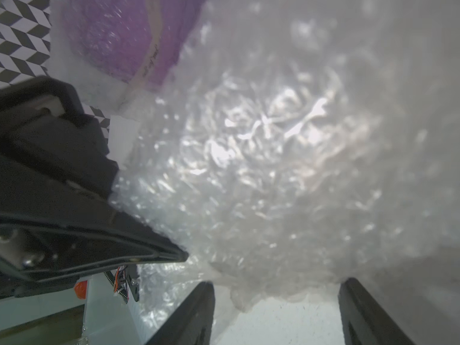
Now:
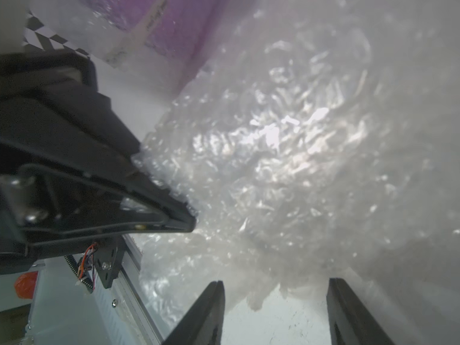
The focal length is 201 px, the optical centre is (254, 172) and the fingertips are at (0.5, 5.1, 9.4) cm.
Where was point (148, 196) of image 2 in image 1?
[131, 237]
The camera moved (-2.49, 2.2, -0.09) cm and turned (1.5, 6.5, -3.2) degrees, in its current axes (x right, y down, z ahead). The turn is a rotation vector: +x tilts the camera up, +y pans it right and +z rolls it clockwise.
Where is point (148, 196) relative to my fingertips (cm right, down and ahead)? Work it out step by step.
In image 1: (131, 237)
Lens distortion: small
With the camera's turn undone = (131, 237) rotated by (-1.5, -6.5, 3.2) degrees = (92, 240)
Shift in x = 92 − 148 = -56 px
Pixels from centre = 92 − 254 = -162 px
Depth = (focal length × move right − pixels from centre × move ahead) / shift = (201 × (-2.49) − (-162) × (-0.09)) / (-56) = (-500.49 − 14.58) / (-56) = -515.07 / (-56) = 9.2 cm
Right of the camera = (x − centre x) × depth / focal length = (148 − 254) × 9.2 / 201 = -4.9 cm
Down from the camera = (y − centre y) × depth / focal length = (196 − 172) × 9.2 / 201 = 1.1 cm
From the fingertips = (right, down, depth) − fingertips = (-4.9, 1.1, 9.2) − (0.5, 5.1, 9.4) = (-5.4, -4.0, -0.2) cm
Is that point where the fingertips would close? no
